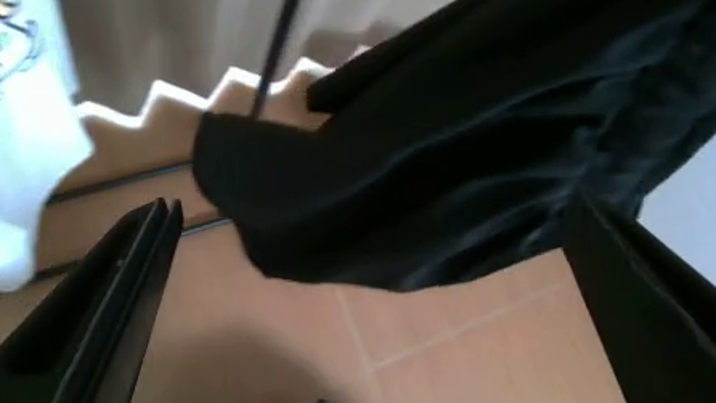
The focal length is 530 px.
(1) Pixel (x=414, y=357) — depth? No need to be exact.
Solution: 136 centimetres.
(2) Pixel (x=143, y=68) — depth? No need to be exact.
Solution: 116 centimetres.
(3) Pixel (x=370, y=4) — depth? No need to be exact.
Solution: 127 centimetres.
